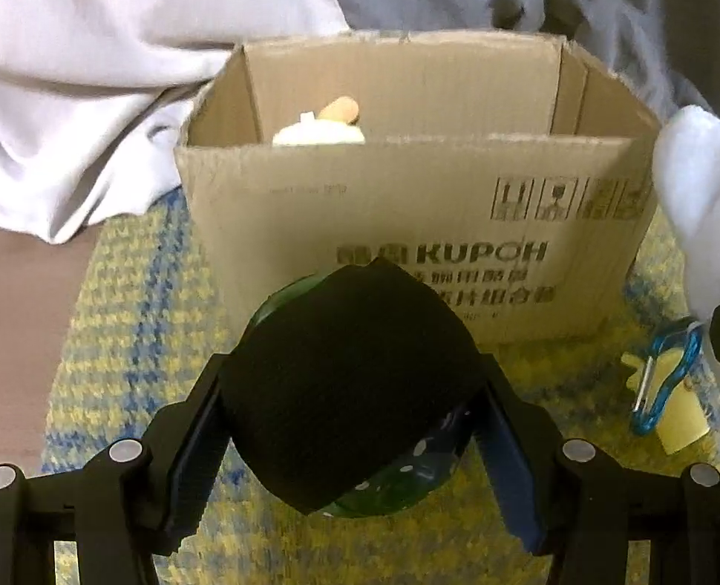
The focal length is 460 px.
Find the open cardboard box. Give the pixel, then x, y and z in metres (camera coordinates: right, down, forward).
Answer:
[416, 203], at (0.024, -0.038, 0.191)

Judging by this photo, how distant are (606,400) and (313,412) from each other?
236 mm

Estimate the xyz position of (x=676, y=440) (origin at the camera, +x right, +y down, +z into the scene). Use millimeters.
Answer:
(177, 88, 202)

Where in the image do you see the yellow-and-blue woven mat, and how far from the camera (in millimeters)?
(134,306), 321 millimeters

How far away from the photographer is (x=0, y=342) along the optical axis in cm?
30.4

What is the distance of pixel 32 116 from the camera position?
31.7cm

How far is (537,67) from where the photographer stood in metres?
0.274

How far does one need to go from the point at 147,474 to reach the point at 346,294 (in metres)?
0.053

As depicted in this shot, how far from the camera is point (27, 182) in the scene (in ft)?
1.051

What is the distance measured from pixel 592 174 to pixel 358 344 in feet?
0.487

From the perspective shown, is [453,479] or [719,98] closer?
[453,479]

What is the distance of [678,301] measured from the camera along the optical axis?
28.9 centimetres

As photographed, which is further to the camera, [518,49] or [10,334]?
[10,334]

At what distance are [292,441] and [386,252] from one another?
14.4 centimetres

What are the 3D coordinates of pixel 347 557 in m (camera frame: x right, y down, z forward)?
(-0.006, 0.135, 0.204)

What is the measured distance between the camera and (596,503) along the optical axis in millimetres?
62

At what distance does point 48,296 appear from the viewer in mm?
337

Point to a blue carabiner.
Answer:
(665, 373)

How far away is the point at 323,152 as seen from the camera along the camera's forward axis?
172mm

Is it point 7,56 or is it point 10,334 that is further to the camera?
point 10,334
